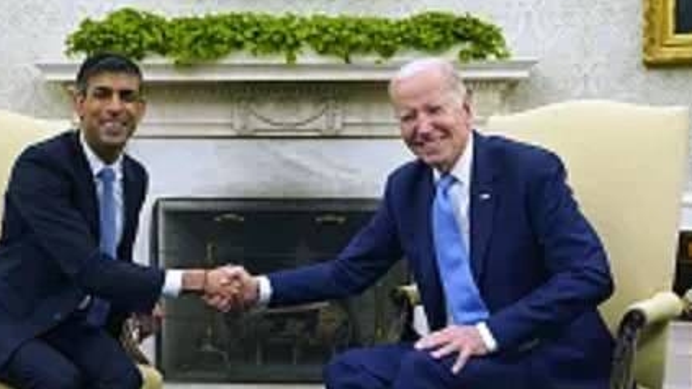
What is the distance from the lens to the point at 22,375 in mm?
2754

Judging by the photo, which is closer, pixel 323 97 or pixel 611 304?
pixel 611 304

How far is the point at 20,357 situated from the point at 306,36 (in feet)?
8.23

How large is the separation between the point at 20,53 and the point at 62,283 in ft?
9.03

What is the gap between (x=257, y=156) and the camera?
5.21 metres

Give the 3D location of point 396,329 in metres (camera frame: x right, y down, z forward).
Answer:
(0.15, 0.39, 3.22)

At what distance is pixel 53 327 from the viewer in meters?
2.90

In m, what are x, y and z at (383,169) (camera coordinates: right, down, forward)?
(0.17, -0.12, 5.18)

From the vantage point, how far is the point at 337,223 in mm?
5265

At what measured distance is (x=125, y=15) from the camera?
4.99 m

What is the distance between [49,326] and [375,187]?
252cm

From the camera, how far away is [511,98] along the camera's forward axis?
523 centimetres

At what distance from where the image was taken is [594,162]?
3117mm

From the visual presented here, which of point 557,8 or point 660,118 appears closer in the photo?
point 660,118

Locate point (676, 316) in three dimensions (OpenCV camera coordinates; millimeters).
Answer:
(827, 305, 2814)

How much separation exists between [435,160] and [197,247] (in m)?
2.74

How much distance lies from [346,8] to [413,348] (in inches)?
117

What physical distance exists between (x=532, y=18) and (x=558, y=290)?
2922mm

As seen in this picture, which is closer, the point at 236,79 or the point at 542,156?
the point at 542,156

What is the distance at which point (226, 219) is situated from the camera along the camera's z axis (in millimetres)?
5267

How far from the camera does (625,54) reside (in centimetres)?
520
